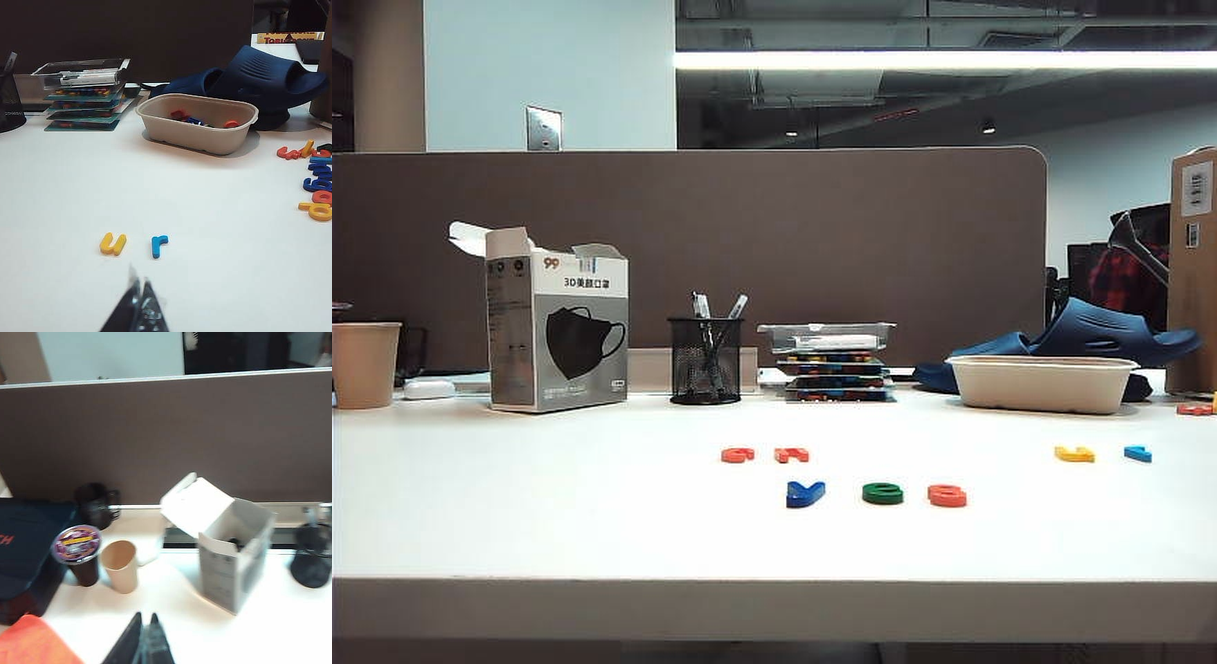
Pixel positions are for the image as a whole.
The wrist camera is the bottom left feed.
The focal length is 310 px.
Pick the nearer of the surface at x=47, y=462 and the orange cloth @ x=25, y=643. Of the surface at x=47, y=462 and the orange cloth @ x=25, y=643, the camera is closer to the orange cloth @ x=25, y=643.
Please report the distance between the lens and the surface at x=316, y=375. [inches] From the viewpoint of this photo, the surface at x=316, y=375 is 22.4 inches away.
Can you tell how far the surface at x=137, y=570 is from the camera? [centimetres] The range from the camera to the surface at x=137, y=570 is 65.1 centimetres.
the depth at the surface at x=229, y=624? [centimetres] In camera coordinates, the surface at x=229, y=624 has a depth of 57.6 centimetres.
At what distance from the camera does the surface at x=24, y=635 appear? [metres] Along the camera's viewing axis, the surface at x=24, y=635 is 0.597 metres out.
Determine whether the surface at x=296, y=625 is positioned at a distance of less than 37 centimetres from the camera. No
